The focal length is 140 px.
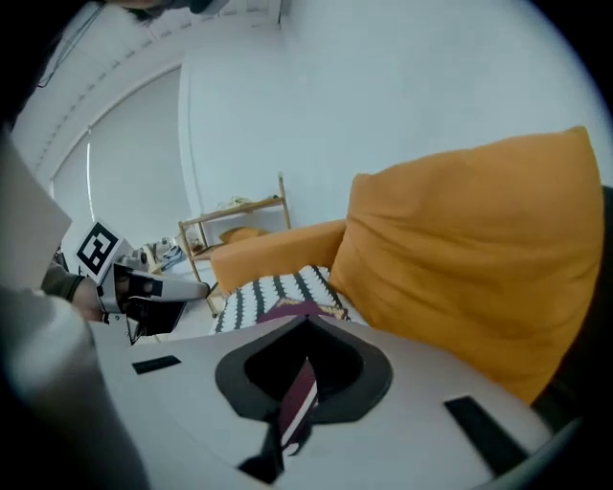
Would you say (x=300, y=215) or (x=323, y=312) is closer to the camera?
(x=323, y=312)

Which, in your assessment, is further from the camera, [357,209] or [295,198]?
[295,198]

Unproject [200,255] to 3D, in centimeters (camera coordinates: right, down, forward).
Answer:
(-66.0, 6.6, 77.6)

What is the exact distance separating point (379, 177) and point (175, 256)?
5.083 feet

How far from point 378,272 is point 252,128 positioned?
122.6 cm

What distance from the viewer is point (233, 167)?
923mm

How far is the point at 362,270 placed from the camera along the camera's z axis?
0.281m

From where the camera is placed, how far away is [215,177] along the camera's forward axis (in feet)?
3.015

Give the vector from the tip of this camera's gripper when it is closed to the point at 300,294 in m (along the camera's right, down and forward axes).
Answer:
(-0.013, 0.088, 0.288)

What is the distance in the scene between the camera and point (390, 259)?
22.6 cm

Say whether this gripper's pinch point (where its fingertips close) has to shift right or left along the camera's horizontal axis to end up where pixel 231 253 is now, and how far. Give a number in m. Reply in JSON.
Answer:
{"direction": "left", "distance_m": 0.243}

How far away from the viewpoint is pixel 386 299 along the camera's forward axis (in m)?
0.218

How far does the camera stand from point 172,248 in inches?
41.58

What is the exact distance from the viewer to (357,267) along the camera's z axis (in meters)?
0.296

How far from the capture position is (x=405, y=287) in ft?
0.631

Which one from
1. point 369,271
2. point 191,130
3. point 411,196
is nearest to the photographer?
point 411,196

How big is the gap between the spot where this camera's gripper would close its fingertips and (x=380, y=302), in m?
0.189

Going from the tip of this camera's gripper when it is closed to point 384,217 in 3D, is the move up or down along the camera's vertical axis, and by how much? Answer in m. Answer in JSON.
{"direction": "up", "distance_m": 0.105}

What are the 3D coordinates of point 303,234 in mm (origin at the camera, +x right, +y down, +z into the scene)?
(-14, -32, 484)

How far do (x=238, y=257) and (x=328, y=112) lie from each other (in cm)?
103.7

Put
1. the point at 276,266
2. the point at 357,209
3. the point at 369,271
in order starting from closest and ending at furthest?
1. the point at 369,271
2. the point at 357,209
3. the point at 276,266

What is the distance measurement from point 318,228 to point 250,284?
29.5 centimetres

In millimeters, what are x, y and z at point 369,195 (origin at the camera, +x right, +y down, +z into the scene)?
(148, -117, 320)

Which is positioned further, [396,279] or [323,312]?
[323,312]

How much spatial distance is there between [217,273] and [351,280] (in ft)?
1.395

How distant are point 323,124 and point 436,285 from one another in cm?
115.0

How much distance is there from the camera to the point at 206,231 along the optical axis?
1012 mm
